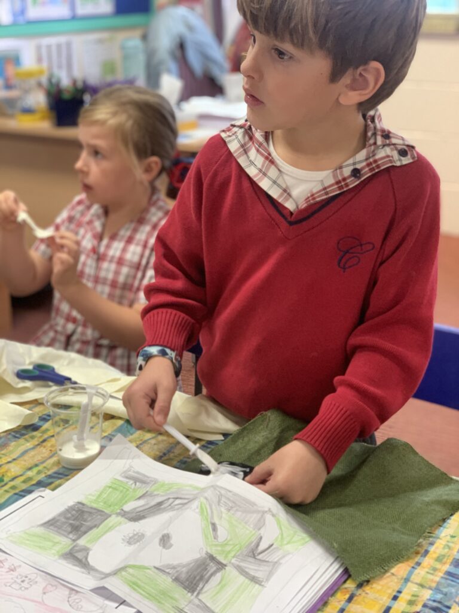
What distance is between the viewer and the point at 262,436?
94cm

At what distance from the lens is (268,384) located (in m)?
0.99

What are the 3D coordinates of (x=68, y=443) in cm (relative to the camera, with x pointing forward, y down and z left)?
(93, 17, 20)

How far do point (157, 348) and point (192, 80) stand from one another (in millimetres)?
3795

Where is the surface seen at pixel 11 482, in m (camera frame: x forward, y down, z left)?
(0.87, 0.21, 0.26)

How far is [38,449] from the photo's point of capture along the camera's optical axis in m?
0.95

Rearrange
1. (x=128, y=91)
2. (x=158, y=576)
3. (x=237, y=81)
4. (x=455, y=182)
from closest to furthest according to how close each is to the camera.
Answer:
(x=158, y=576), (x=128, y=91), (x=237, y=81), (x=455, y=182)

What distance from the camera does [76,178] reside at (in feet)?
8.72

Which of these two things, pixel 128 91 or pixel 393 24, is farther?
pixel 128 91

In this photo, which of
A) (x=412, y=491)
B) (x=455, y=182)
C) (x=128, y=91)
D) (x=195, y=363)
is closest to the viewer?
(x=412, y=491)

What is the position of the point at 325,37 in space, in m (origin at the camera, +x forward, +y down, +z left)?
(0.79, -0.29, -0.10)

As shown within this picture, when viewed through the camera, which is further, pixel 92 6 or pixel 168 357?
pixel 92 6

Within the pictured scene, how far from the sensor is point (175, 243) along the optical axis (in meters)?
1.04

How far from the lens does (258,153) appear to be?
0.97 meters

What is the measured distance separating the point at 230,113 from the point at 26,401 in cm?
204

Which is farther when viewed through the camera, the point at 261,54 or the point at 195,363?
the point at 195,363

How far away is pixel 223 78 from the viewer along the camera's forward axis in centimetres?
424

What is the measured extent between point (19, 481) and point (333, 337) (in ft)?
1.39

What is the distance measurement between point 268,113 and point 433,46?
10.5ft

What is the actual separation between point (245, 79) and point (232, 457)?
0.45 metres

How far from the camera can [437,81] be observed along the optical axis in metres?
3.73

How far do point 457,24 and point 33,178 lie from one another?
226 cm

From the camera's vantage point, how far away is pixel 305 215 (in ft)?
3.06
